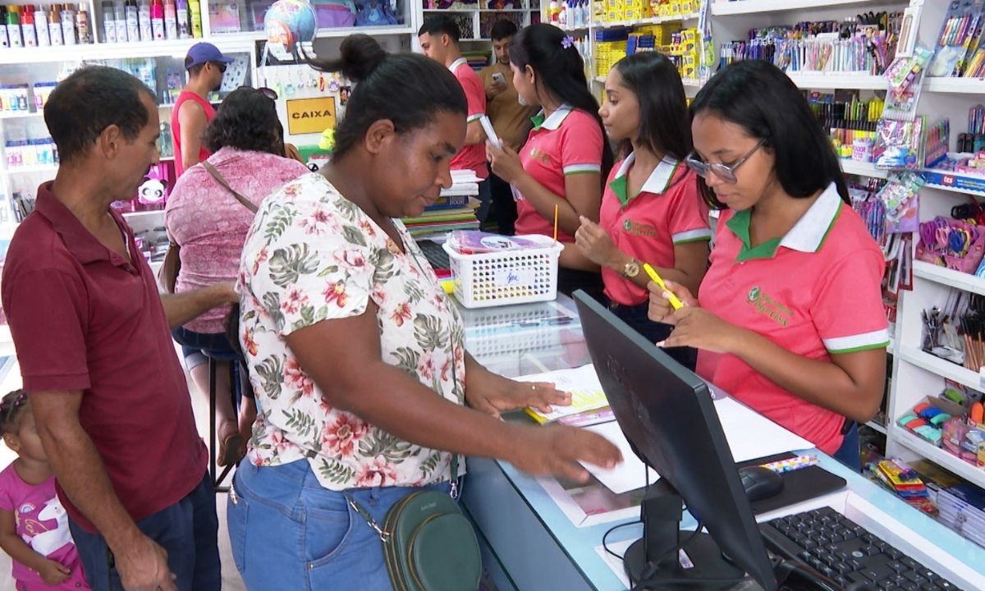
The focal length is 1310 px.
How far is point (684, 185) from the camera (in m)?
3.230
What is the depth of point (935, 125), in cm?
360.6
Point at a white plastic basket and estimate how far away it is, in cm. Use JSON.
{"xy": [506, 275], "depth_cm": 324.0}
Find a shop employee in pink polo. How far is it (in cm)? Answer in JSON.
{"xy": [782, 267], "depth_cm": 263.2}
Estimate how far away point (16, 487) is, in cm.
310.0
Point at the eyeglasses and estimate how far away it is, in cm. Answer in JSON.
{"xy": [718, 167], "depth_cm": 264.0}
